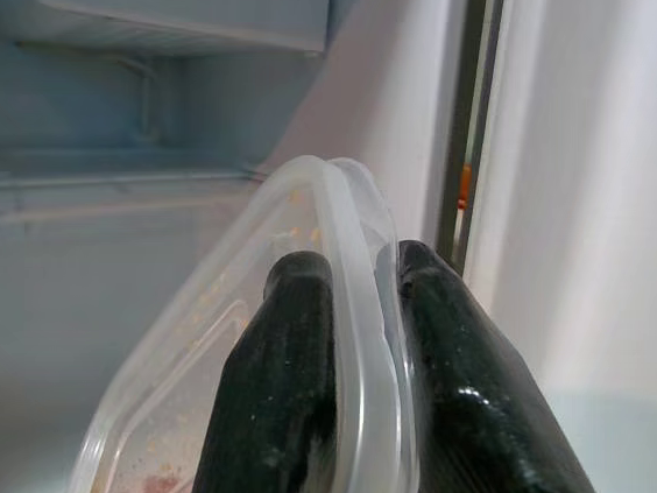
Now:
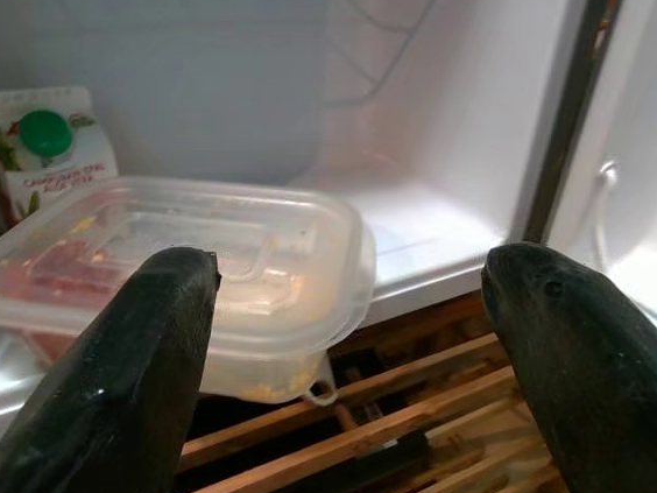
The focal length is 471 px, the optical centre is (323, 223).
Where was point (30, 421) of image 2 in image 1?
on the gripper
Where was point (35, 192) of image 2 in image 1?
out of view
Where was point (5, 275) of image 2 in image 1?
out of view
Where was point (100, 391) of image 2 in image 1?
on the gripper
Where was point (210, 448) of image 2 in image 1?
out of view
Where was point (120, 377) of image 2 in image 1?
on the gripper
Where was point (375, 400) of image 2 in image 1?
out of view
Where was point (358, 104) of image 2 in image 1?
hidden
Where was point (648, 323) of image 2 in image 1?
on the gripper
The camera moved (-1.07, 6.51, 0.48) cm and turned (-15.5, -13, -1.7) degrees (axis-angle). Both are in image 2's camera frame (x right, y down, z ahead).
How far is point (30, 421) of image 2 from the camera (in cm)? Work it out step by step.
In image 1: it moves with the camera, so can't triangulate
Depth by eye ≈ 5.5 cm
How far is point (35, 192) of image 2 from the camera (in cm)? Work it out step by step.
In image 1: out of view, so can't triangulate
Depth by eye ≈ 29.6 cm
